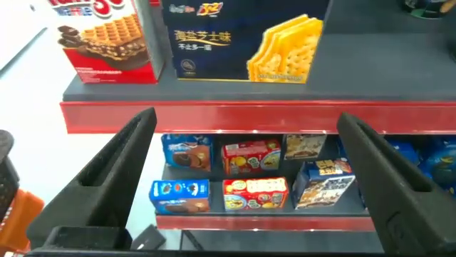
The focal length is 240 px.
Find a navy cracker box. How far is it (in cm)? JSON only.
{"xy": [246, 40], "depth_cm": 24.1}
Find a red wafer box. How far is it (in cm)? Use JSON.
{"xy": [112, 56], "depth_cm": 25.9}
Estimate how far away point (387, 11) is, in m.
0.41
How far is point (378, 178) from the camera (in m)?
0.09
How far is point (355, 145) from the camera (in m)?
0.11
